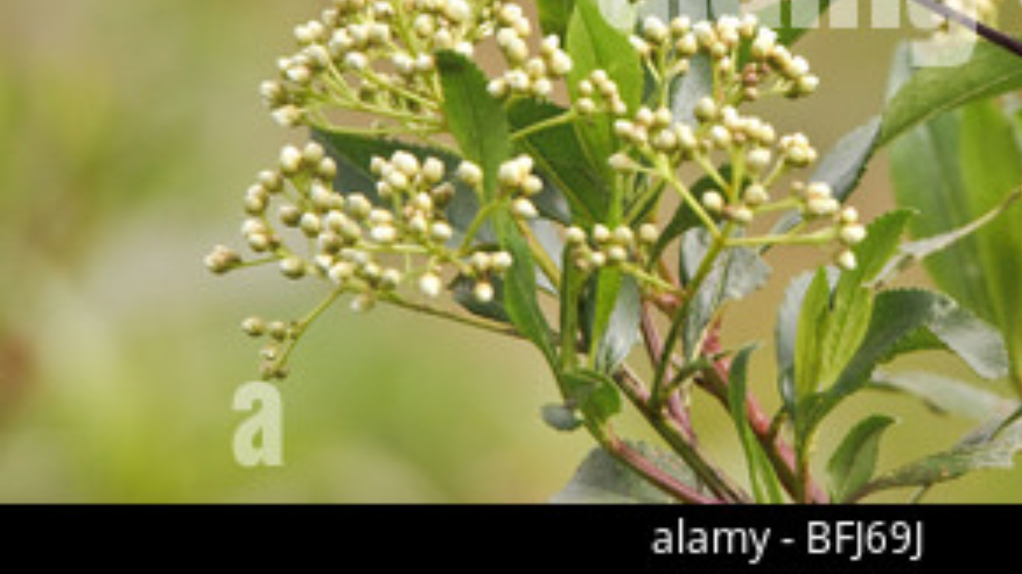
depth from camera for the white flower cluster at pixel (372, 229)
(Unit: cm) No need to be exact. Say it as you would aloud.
forty-six centimetres
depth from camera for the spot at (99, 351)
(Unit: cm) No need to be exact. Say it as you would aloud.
sixty-nine centimetres
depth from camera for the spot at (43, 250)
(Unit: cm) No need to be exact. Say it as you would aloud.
seventy-two centimetres
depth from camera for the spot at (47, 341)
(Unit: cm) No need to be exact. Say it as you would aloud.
sixty-nine centimetres
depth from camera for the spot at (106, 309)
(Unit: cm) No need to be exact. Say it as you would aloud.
seventy centimetres
